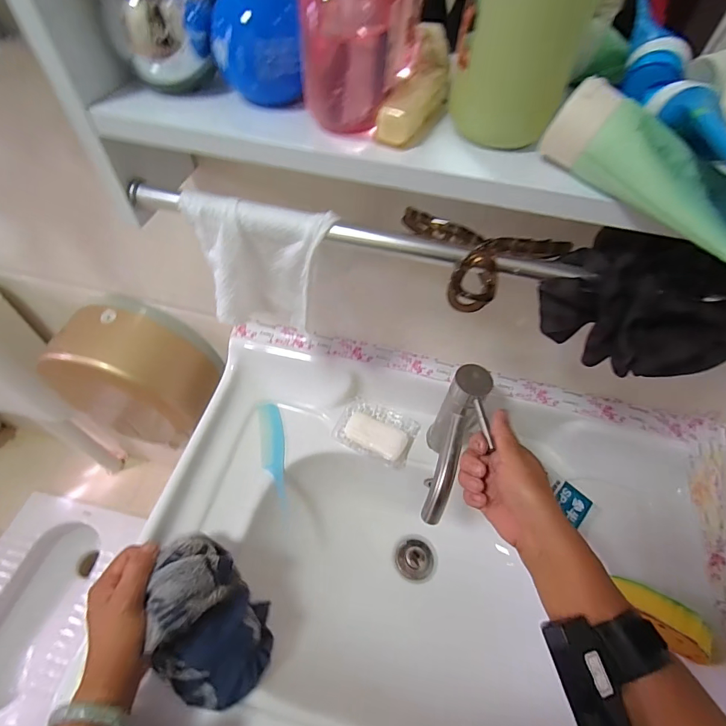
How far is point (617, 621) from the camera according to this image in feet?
1.003

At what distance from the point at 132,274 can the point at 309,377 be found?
341 mm

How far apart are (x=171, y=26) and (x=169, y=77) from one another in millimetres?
30

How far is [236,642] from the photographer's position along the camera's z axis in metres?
0.434

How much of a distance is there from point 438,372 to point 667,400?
31.1cm

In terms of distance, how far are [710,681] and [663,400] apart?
1.048 ft

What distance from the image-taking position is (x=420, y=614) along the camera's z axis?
2.026 feet

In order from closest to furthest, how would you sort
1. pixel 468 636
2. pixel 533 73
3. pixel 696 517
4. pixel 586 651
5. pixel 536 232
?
pixel 533 73, pixel 586 651, pixel 536 232, pixel 696 517, pixel 468 636

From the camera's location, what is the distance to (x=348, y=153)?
0.253 m

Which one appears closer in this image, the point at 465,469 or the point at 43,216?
the point at 465,469

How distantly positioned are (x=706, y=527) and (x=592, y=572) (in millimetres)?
318

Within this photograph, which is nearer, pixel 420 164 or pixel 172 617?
pixel 420 164

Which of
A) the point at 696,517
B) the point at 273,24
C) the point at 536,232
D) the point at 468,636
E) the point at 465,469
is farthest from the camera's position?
the point at 468,636

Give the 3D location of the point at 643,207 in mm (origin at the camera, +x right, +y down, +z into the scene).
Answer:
(159, -88, 226)

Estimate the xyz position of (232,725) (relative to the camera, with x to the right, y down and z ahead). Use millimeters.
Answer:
(-134, 371, 407)

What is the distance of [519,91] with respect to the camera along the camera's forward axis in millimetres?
234

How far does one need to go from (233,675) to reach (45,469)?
1.520 meters

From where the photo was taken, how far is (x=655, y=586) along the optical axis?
51.2 centimetres

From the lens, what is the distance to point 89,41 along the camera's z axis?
263 millimetres

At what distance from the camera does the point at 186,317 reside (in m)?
0.648

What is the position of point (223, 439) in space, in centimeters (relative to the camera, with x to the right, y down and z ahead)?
(-20.3, 11.1, 57.6)

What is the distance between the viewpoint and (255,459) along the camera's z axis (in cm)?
57.7

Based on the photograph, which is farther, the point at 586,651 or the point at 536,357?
the point at 536,357
